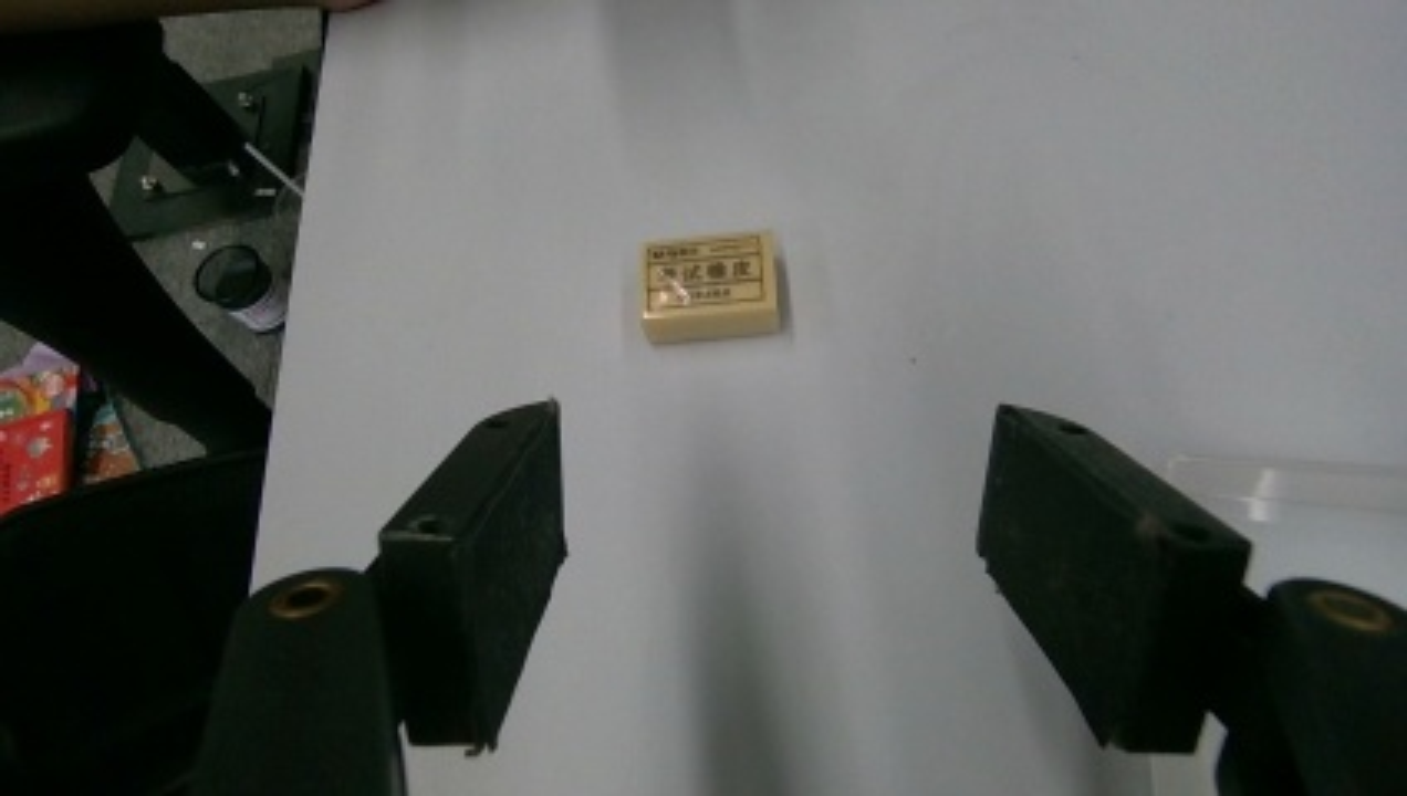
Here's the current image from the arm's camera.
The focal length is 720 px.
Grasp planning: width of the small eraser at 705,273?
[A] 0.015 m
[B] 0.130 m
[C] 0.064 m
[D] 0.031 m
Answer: D
